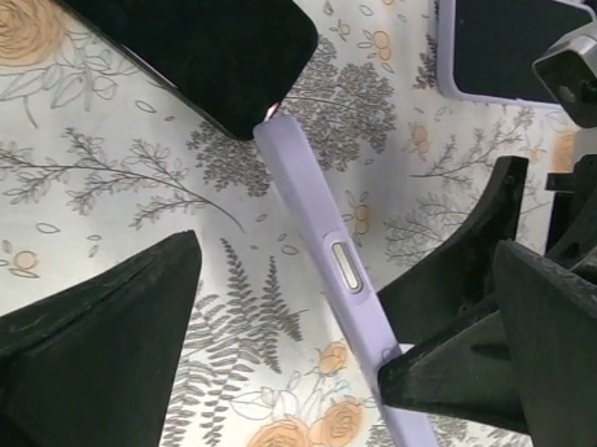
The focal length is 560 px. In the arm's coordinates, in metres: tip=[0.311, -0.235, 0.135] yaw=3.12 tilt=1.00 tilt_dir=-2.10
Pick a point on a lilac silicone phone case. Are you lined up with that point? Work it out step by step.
Lilac silicone phone case: pixel (280, 136)
Going straight down, the gripper lands at: (177, 212)
Gap right in the image ≈ 0.001 m
Gap up in the image ≈ 0.031 m
Image right, in the arm's axes = (cos(yaw), sin(yaw)) = (cos(3.12), sin(3.12)) = (-1.000, 0.022)
Image up, in the arm's axes = (-sin(yaw), cos(yaw)) = (-0.022, -1.000)
Move = gap right × image right + gap up × image up = 0.001 × (-1.000, 0.022) + 0.031 × (-0.022, -1.000) = (-0.002, -0.031) m
Goal = tip + move = (0.311, -0.235) + (-0.002, -0.031) = (0.309, -0.266) m
Distance to move = √((-0.002)² + (-0.031)²) = 0.031 m
Lined up (within 0.02 m)? 0.031 ≥ 0.02, so no
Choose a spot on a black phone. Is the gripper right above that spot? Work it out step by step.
Black phone: pixel (505, 21)
Going straight down, the gripper lands at: (177, 212)
Gap right in the image ≈ 0.202 m
Gap up in the image ≈ 0.110 m
Image right, in the arm's axes = (cos(yaw), sin(yaw)) = (cos(3.12), sin(3.12)) = (-1.000, 0.022)
Image up, in the arm's axes = (-sin(yaw), cos(yaw)) = (-0.022, -1.000)
Move = gap right × image right + gap up × image up = 0.202 × (-1.000, 0.022) + 0.110 × (-0.022, -1.000) = (-0.204, -0.106) m
Goal = tip + move = (0.311, -0.235) + (-0.204, -0.106) = (0.107, -0.341) m
Distance to move = √((-0.204)² + (-0.106)²) = 0.230 m
Lined up (within 0.02 m)? 0.230 ≥ 0.02, so no
